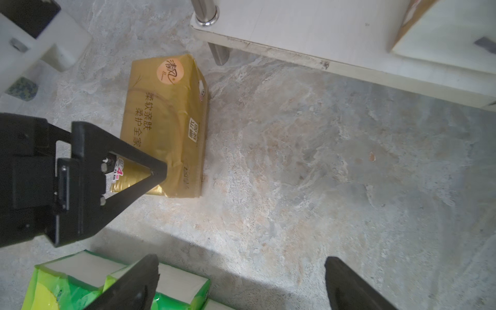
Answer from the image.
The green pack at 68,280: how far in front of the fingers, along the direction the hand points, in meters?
That'd be 0.056 meters.

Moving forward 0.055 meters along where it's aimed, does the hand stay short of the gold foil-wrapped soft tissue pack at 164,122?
yes

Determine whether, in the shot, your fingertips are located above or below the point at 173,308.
In the shot, the fingertips are above the point at 173,308.

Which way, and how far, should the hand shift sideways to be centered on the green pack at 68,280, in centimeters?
Best guess: 19.6 centimeters left.

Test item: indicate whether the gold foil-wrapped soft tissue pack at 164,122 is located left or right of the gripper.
Pretty sure it's left.

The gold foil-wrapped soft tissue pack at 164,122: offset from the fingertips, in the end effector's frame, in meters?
You'd move 0.085 meters left, 0.040 meters up and 0.126 meters forward.

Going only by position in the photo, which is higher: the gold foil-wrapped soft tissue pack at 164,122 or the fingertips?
In the photo, the gold foil-wrapped soft tissue pack at 164,122 appears higher than the fingertips.

